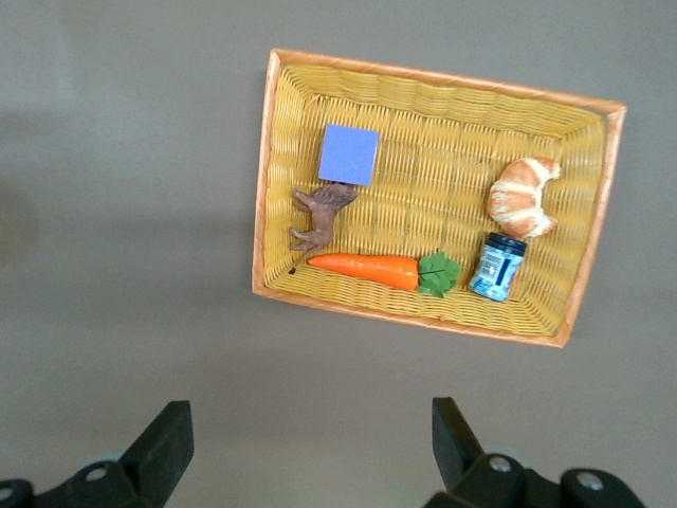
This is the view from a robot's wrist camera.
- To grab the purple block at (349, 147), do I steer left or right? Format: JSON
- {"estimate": "right"}
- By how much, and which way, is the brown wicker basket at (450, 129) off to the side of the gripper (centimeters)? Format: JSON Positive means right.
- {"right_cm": 15.0}
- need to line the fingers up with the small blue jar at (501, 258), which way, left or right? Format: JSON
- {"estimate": "right"}
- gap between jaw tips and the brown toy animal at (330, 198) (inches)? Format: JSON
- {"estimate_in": 14.4}
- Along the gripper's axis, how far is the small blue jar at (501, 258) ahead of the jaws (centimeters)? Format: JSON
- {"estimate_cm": 33.1}
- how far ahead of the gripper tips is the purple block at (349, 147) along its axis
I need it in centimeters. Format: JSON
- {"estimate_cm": 31.7}
